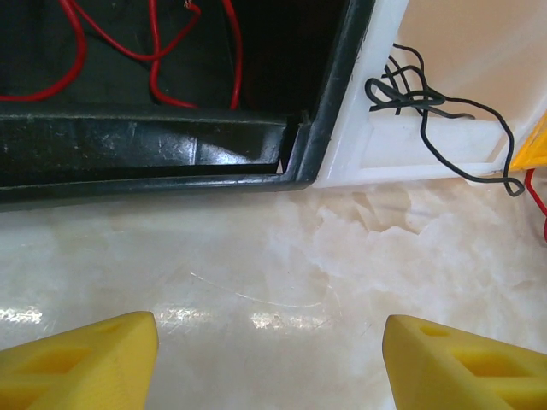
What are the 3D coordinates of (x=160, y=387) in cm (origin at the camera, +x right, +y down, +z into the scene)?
(-3.6, 6.1, 11.3)

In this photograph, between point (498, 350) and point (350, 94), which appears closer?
point (498, 350)

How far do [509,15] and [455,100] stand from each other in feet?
0.140

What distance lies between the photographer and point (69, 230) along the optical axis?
0.114m

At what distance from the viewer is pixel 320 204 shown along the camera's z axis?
0.160 meters

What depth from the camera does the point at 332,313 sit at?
0.483ft

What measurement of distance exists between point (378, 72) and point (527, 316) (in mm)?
191

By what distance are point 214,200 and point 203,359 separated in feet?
0.198

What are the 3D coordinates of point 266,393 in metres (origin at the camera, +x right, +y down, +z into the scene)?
(-0.001, 0.071, 0.127)

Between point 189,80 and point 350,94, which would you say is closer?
point 350,94

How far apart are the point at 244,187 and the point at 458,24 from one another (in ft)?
0.530

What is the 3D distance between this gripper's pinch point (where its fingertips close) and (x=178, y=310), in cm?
4.3

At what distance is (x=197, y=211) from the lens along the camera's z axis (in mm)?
134

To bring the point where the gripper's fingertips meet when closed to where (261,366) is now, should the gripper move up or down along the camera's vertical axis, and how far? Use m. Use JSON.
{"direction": "down", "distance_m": 0.027}

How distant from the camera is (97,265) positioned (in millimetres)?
115

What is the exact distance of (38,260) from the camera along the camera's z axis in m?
0.108

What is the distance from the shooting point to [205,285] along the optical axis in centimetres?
12.8

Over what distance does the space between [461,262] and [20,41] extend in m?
0.231

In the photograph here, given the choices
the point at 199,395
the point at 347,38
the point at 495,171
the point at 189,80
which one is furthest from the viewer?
the point at 495,171

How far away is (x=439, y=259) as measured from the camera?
183 mm

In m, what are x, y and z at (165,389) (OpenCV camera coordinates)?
(-0.035, 0.062, 0.113)

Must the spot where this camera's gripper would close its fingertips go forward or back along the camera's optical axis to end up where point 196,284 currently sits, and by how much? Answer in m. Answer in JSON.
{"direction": "forward", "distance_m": 0.033}

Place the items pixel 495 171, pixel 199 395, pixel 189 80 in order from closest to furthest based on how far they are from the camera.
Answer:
pixel 199 395, pixel 189 80, pixel 495 171

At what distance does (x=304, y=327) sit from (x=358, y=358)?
0.030m

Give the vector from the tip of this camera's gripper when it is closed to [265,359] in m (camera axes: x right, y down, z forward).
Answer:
(-0.002, 0.025, 0.036)

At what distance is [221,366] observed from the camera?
123 mm

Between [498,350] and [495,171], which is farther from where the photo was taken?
[495,171]
